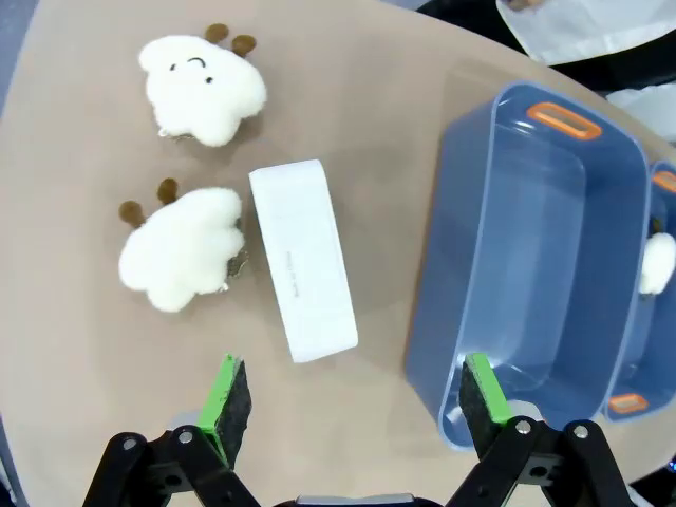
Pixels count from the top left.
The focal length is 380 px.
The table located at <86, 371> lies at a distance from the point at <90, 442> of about 3.2 in.
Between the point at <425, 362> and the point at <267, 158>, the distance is 8.2 in.
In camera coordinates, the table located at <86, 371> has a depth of 11.3 in.
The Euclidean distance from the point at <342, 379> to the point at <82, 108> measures 13.2 in.
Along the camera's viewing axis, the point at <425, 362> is 11.6 in out.
